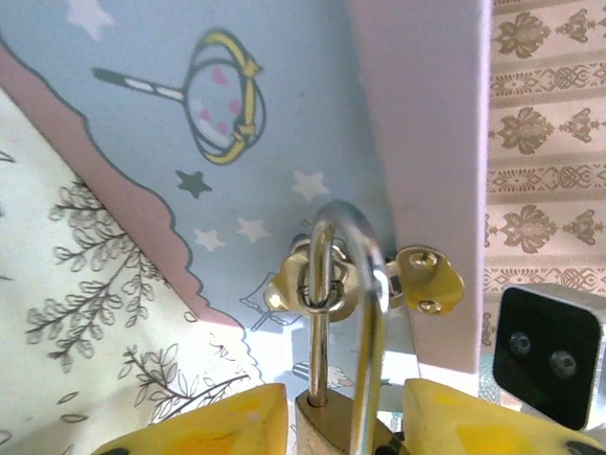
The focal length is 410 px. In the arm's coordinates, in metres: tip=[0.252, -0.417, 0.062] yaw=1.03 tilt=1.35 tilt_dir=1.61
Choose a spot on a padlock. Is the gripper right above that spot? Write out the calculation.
Padlock: at (326, 445)
Where the gripper would land: (326, 399)
Gap right in the picture ≈ -0.006 m
Gap up in the picture ≈ -0.008 m
Picture right, in the arm's axes = (cos(yaw), sin(yaw)) = (cos(1.03), sin(1.03)) = (0.515, 0.857)
Picture up, in the arm's axes = (-sin(yaw), cos(yaw)) = (-0.857, 0.515)
Move = gap right * picture right + gap up * picture up = -0.006 * (0.515, 0.857) + (-0.008) * (-0.857, 0.515) = (0.004, -0.009) m
Target = tip + move = (0.252, -0.417) + (0.004, -0.009) = (0.256, -0.426) m
Length of the move = sqrt(0.004^2 + (-0.009)^2) = 0.010 m
Lined up (within 0.02 m)? 0.010 < 0.02, so yes
